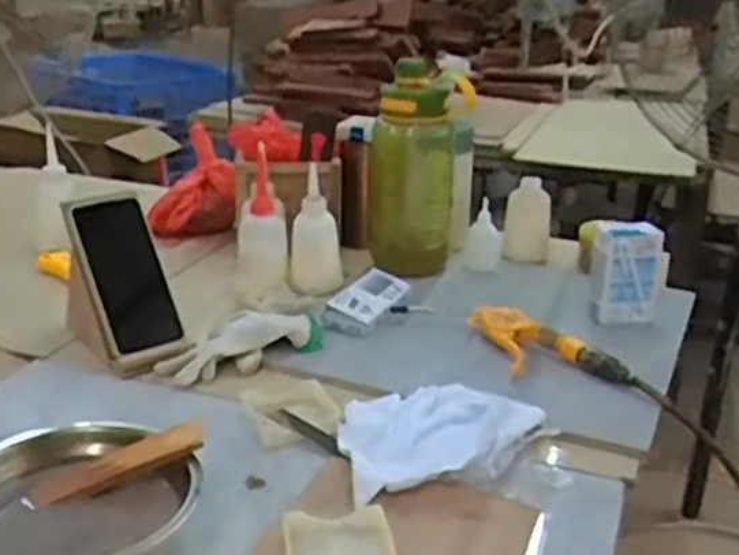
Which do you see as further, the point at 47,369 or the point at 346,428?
the point at 47,369

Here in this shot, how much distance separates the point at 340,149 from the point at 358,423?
0.556 meters

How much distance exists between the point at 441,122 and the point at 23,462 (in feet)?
2.165

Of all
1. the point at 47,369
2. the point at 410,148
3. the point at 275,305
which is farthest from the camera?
the point at 410,148

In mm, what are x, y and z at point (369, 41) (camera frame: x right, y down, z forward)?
(0, -618, 2326)

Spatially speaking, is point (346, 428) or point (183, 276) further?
point (183, 276)

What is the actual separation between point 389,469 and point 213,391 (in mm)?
230

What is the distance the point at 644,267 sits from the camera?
1.030m

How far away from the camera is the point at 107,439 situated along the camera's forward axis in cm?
67.6

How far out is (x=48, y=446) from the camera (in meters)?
0.662

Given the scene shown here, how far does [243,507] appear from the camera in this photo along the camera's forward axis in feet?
2.307

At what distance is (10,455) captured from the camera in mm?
646

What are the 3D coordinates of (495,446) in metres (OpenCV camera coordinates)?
(0.103, 0.138, 0.727)

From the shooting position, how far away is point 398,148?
1127mm

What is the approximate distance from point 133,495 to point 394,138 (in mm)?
618

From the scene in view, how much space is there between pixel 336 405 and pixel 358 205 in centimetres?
47.9

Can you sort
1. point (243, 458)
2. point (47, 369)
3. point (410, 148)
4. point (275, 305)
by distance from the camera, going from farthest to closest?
1. point (410, 148)
2. point (275, 305)
3. point (47, 369)
4. point (243, 458)

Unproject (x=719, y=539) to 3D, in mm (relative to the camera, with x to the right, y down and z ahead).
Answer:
(535, 400, 1357)

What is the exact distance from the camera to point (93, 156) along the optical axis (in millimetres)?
2501

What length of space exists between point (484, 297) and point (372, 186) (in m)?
0.214

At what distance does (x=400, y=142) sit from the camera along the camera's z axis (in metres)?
1.121

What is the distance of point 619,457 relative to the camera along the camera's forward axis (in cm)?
78.2

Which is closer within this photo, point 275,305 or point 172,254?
point 275,305
